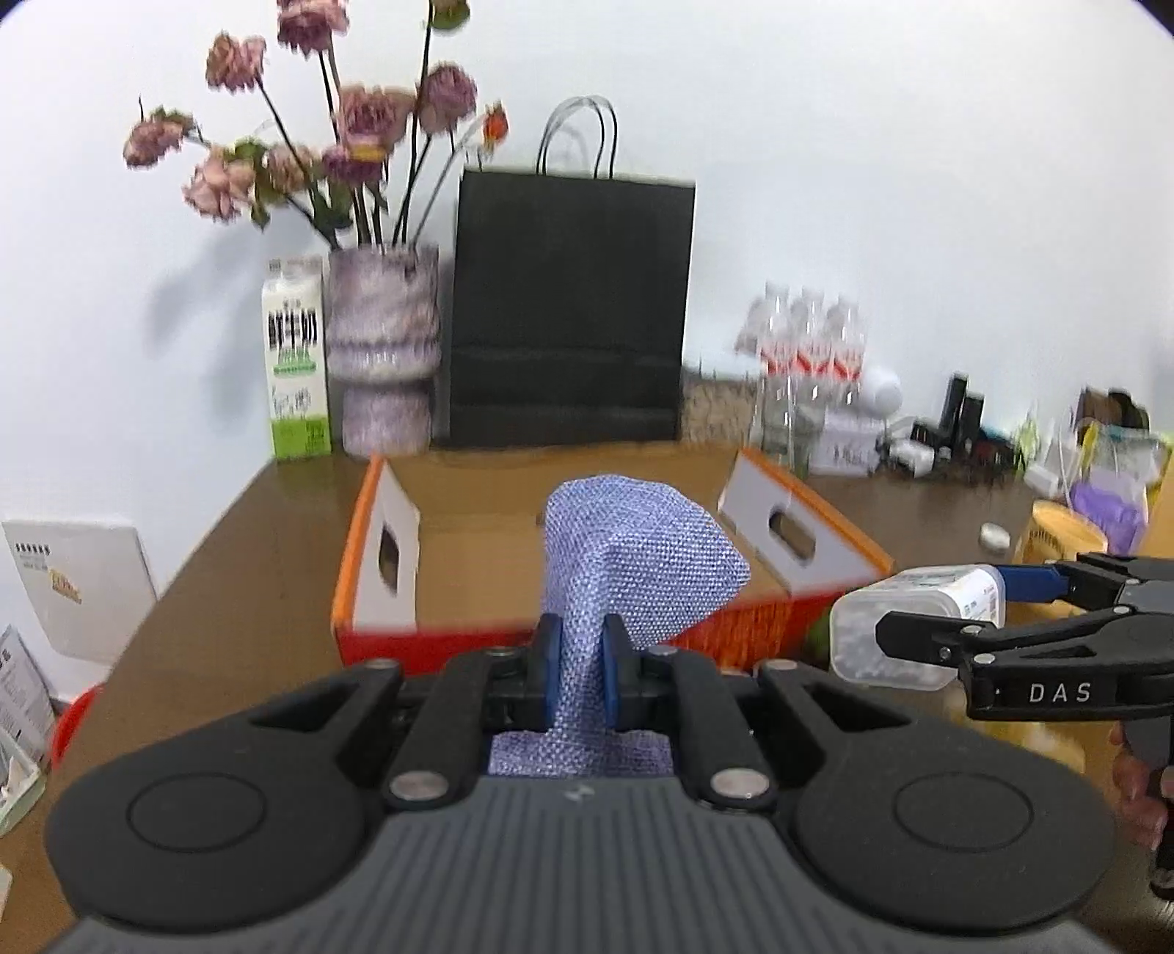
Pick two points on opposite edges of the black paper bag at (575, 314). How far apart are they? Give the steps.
Real size ~ 26.2 cm
Edge pixels: (445, 307), (685, 321)
Size in the image = sqrt((685 - 445)**2 + (321 - 307)**2) = 240 px
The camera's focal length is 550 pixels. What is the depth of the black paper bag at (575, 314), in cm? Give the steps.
Distance = focal length * real size / size in the image = 550 * 26.2 / 240 = 60.0 cm
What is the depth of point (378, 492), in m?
0.384
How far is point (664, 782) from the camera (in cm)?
6.1
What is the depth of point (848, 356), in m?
0.704
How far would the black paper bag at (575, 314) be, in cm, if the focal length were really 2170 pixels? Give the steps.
Distance = focal length * real size / size in the image = 2170 * 26.2 / 240 = 236.9 cm
